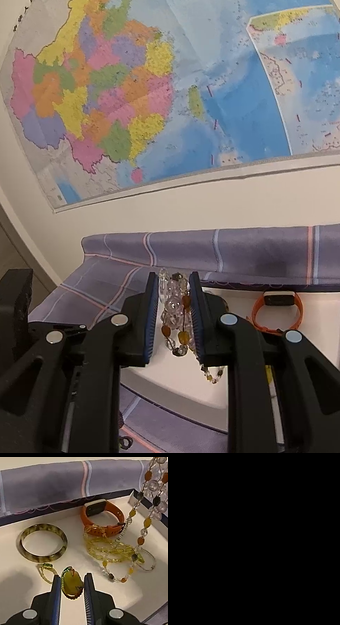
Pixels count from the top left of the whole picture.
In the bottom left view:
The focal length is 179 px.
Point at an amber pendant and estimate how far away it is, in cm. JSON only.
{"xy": [72, 586], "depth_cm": 12.1}
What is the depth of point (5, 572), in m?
0.20
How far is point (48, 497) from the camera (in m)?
0.33
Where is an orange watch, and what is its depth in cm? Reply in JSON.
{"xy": [117, 512], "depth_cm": 27.9}
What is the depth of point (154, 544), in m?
0.26
